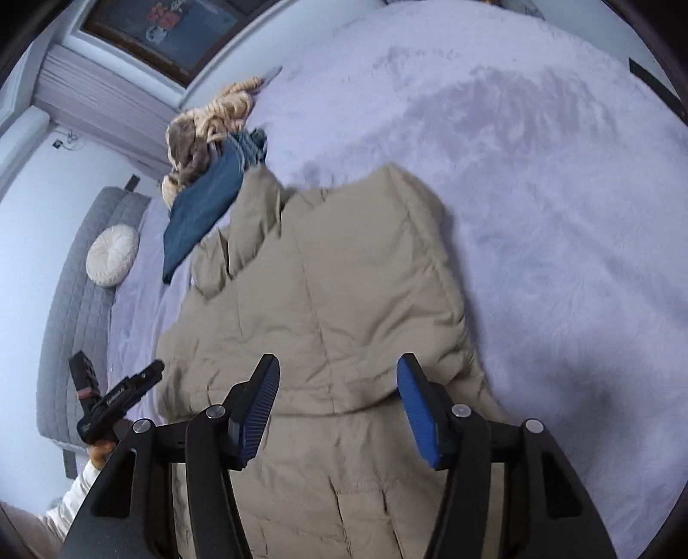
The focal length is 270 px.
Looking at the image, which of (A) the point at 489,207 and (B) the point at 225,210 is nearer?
(A) the point at 489,207

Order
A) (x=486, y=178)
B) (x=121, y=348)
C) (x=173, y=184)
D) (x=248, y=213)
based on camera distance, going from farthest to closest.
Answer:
(x=121, y=348) → (x=173, y=184) → (x=248, y=213) → (x=486, y=178)

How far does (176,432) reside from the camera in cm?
6.6

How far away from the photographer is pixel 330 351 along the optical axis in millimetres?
185

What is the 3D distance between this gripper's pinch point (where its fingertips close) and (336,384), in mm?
53

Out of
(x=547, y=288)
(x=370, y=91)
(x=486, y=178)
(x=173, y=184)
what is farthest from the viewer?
(x=173, y=184)

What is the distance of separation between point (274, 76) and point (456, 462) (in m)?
1.358

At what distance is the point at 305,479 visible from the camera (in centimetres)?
16.7

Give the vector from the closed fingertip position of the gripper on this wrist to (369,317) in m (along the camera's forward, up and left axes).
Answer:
(0.047, 0.019, -0.022)

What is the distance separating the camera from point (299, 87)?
1.988 feet

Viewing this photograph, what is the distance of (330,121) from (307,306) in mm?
386

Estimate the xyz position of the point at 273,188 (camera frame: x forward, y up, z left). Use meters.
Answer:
(0.296, 0.126, 0.075)

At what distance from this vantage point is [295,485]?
0.549 feet

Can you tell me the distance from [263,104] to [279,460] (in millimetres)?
1011

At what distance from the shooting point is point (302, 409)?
19.0 cm

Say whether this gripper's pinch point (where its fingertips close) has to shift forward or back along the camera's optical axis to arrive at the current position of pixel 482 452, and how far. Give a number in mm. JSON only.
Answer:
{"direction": "back", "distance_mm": 75}

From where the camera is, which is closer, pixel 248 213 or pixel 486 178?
pixel 486 178

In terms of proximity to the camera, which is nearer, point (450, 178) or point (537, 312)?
point (537, 312)

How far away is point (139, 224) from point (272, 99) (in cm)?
122.9

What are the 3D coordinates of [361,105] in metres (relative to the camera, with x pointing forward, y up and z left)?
(0.368, 0.320, -0.046)

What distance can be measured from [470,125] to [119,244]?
61.31 inches

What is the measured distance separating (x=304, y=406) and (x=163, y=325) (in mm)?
539

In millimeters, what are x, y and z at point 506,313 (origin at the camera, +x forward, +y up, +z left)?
(155, -15, -120)

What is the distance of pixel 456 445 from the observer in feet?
0.202

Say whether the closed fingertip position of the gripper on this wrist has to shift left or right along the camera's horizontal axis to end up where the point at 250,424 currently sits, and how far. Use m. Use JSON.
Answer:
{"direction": "left", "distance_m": 0.029}

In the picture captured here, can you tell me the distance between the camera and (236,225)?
12.18 inches

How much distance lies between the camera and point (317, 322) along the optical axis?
0.199 metres
